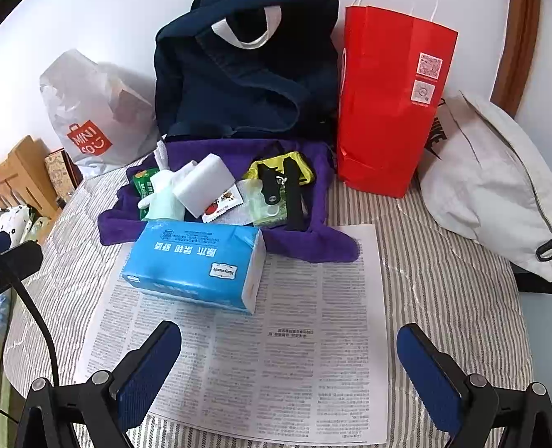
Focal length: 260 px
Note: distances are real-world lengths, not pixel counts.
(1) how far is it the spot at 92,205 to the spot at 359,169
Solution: My estimate is 20.5 inches.
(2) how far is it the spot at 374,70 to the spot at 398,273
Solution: My estimate is 9.9 inches.
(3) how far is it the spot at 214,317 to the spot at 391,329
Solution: My estimate is 7.9 inches.
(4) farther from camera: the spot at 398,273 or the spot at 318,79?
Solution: I'd go with the spot at 318,79.
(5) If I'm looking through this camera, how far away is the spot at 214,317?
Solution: Depth: 10.8 inches.
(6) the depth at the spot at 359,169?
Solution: Around 13.9 inches.
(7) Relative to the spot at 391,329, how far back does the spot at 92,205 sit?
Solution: Approximately 7.7 inches.
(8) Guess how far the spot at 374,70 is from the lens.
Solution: That's 9.6 inches.
